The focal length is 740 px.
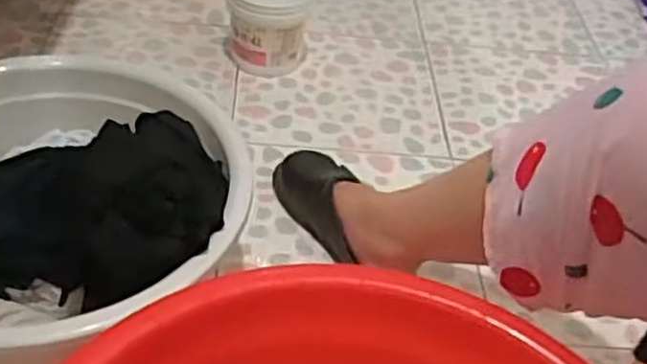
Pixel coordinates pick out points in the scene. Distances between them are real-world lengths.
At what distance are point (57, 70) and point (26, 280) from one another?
0.252 metres

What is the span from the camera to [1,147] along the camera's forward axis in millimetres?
830

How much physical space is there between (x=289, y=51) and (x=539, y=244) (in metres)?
0.587

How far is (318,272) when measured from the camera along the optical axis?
2.009 feet

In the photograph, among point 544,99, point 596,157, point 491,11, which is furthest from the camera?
point 491,11

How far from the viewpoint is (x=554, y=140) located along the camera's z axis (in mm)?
581

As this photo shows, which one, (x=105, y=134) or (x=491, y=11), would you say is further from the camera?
(x=491, y=11)

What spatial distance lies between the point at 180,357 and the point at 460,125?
2.074ft

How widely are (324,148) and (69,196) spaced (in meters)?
0.431

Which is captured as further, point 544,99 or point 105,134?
point 544,99

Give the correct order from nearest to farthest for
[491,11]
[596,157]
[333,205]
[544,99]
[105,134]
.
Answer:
[596,157] < [105,134] < [333,205] < [544,99] < [491,11]

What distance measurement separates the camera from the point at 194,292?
1.924ft

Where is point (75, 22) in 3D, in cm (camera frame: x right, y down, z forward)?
(-40.4, -25.9, 118.0)

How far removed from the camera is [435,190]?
0.737 m

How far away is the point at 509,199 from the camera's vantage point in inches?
24.03

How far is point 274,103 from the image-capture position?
1066 millimetres

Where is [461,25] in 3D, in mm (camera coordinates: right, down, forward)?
(234, -268, 1285)

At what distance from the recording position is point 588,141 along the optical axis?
1.803 feet

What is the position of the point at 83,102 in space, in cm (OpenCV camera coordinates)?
(-27.4, -9.0, 82.7)

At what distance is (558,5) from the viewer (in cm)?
137.6

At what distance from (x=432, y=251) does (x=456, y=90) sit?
0.470 meters

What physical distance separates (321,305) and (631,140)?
0.878 feet
